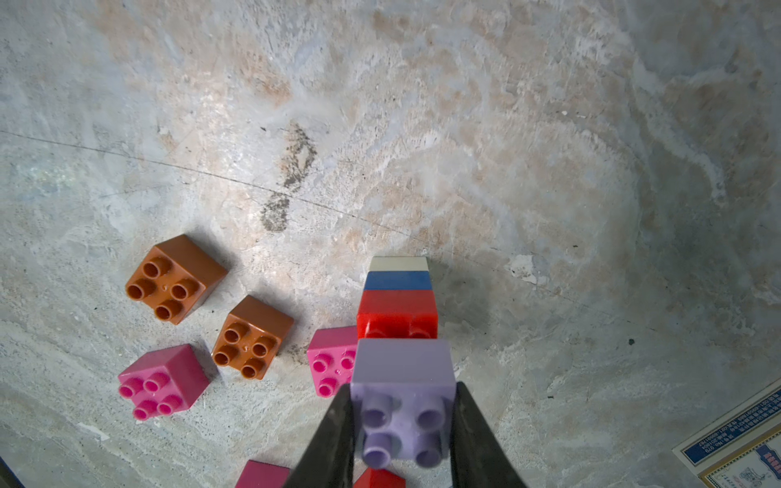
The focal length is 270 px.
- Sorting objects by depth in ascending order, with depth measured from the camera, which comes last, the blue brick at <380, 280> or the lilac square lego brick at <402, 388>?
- the blue brick
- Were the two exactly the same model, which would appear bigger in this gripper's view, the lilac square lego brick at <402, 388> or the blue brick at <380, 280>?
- the lilac square lego brick
